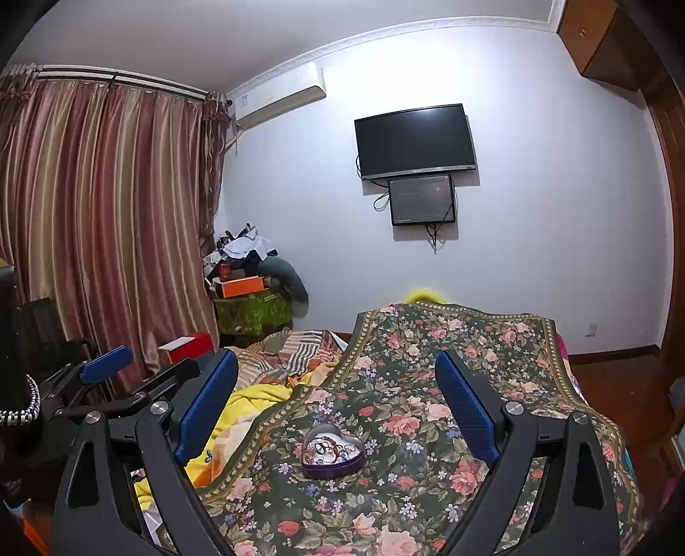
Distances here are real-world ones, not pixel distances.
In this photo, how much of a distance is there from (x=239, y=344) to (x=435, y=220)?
63.22 inches

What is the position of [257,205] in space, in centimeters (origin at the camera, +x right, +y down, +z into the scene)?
(-63.4, -64.8, 209.8)

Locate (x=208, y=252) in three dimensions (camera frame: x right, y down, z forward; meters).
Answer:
(-1.102, -0.273, 2.148)

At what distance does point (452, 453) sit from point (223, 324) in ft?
6.12

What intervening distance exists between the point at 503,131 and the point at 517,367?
1.42 meters

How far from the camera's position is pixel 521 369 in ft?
2.05

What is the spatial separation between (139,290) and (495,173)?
8.041 ft

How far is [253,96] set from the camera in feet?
5.92

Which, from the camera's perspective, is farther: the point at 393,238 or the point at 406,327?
the point at 393,238

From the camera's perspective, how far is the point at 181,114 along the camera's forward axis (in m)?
1.69

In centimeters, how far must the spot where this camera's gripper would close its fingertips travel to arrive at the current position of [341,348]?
113.2

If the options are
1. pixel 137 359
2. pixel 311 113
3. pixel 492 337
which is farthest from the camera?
pixel 311 113

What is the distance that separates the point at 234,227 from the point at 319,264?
917 mm

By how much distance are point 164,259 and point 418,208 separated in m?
1.78

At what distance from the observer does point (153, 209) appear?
5.169ft

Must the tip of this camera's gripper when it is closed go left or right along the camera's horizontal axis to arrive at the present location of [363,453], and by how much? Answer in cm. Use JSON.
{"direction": "right", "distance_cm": 4.5}

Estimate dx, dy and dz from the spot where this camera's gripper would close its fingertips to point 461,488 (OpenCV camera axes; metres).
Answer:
(0.177, 0.251, 0.123)

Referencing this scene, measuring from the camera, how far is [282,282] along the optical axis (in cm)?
189.9

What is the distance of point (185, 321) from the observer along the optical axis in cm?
173.2

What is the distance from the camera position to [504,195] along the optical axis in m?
1.29

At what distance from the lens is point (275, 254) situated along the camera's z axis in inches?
78.75

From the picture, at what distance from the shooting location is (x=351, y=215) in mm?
1769

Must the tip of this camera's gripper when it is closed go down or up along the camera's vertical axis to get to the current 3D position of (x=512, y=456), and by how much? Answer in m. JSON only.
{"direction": "down", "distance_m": 0.018}

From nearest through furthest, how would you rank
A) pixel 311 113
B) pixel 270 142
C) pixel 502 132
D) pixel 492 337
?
pixel 492 337, pixel 502 132, pixel 311 113, pixel 270 142

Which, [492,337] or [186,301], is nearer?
[492,337]

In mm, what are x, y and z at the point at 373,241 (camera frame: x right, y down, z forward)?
(266, -274, 1736)
